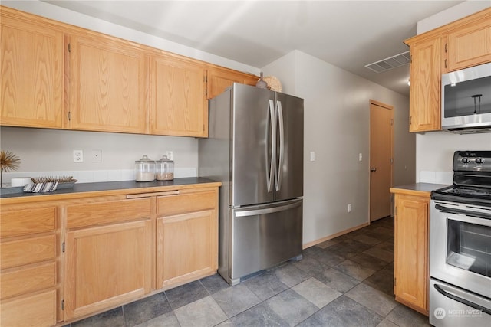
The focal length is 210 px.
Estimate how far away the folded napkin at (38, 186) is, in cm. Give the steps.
Endpoints: (23, 188), (57, 186)
Real size ≈ 24.8 cm
Apparent size = √((57 − 23)² + (188 − 186)²) = 34 px
Distance from the camera = focal length × real size / apparent size = 210 × 24.8 / 34 = 153.2 cm
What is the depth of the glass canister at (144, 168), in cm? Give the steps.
Endpoints: (145, 154), (145, 182)
Real size ≈ 29.0 cm
Apparent size = 182 − 154 = 28 px
Distance from the camera = focal length × real size / apparent size = 210 × 29.0 / 28 = 217.5 cm
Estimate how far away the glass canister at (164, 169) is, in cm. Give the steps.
Endpoints: (164, 155), (164, 181)
Real size ≈ 29.2 cm
Apparent size = 181 − 155 = 26 px
Distance from the camera = focal length × real size / apparent size = 210 × 29.2 / 26 = 235.8 cm
